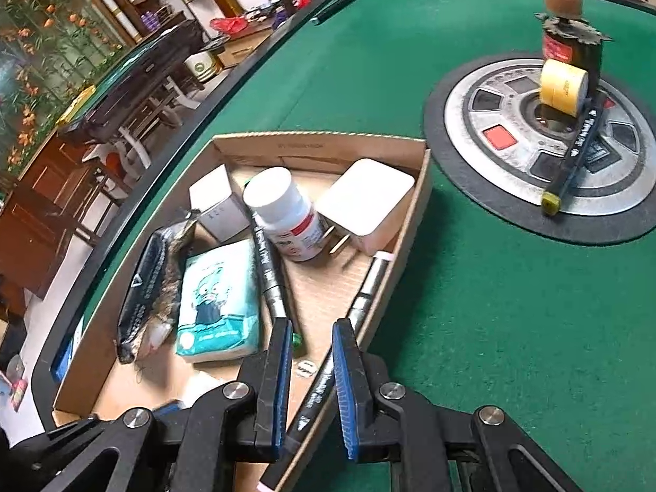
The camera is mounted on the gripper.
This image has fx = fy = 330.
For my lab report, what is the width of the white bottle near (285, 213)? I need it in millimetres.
31 mm

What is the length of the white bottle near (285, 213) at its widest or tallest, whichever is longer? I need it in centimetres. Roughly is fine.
6 cm

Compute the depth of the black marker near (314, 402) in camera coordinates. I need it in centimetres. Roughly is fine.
14 cm

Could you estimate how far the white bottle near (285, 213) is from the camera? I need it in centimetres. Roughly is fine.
18 cm

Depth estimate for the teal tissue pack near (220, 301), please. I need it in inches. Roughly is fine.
7 in

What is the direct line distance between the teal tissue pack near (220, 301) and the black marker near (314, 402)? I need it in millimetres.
81 mm

